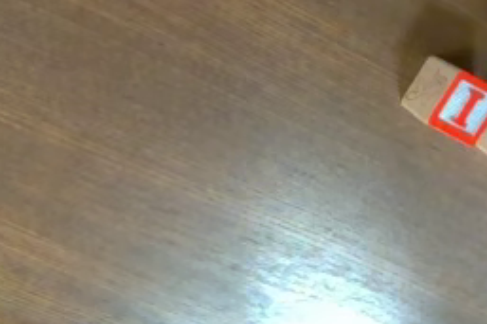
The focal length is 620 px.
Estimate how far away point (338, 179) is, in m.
0.334
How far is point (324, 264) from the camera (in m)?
0.350
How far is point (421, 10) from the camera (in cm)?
30.8
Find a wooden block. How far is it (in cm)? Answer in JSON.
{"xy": [453, 99], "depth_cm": 29.3}
